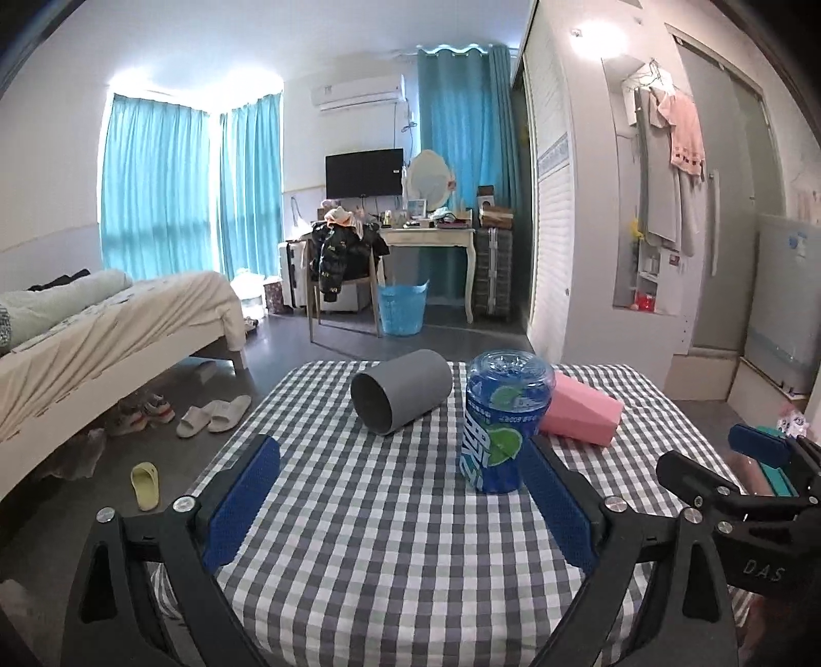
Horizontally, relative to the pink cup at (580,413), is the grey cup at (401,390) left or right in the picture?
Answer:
Left.
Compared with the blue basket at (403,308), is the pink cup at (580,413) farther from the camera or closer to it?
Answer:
Closer.
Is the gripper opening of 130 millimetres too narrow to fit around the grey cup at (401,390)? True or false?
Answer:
False.
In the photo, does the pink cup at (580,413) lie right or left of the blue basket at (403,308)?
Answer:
Right.
